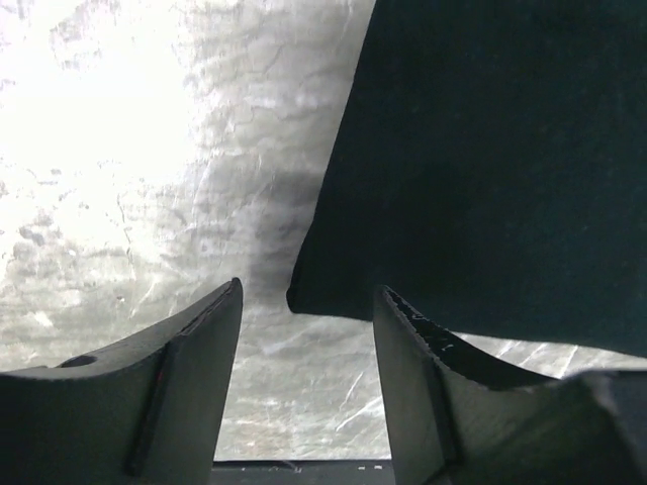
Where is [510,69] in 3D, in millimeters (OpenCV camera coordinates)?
(60, -56, 125)

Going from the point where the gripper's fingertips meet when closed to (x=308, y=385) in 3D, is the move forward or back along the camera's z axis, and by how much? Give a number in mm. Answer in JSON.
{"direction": "forward", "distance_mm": 54}

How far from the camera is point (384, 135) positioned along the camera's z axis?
134mm

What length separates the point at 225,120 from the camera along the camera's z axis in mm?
131

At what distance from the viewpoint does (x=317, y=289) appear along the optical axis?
0.169 meters

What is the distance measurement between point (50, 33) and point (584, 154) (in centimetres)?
17.8

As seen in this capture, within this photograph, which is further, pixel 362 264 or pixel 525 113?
pixel 362 264

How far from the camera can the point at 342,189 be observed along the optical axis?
0.146 m

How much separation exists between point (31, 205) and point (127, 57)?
2.53 inches

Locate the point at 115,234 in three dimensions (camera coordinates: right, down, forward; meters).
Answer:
(-0.077, -0.004, 0.147)

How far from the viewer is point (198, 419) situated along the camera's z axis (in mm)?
100

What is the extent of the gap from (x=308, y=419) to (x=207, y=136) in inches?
6.36

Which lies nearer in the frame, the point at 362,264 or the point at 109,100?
the point at 109,100

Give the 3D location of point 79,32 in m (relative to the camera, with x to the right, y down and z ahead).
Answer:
(-0.070, -0.061, 0.113)

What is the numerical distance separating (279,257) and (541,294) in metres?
0.120

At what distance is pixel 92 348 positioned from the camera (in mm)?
174

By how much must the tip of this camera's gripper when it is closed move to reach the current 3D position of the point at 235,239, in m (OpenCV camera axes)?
(-0.028, -0.020, 0.005)

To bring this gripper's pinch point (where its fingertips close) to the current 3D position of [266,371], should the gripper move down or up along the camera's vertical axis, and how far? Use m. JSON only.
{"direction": "down", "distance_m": 0.044}

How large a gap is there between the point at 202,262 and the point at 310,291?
46 millimetres

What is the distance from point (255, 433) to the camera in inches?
8.66

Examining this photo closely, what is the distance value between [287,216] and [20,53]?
0.311 ft

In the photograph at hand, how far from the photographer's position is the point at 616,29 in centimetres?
12.2

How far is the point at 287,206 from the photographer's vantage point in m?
0.149

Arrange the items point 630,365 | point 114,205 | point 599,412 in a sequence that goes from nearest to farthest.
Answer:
1. point 599,412
2. point 114,205
3. point 630,365

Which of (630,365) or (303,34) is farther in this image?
(630,365)

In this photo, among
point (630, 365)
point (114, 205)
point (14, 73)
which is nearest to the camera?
point (14, 73)

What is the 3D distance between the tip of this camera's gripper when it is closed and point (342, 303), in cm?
3.0
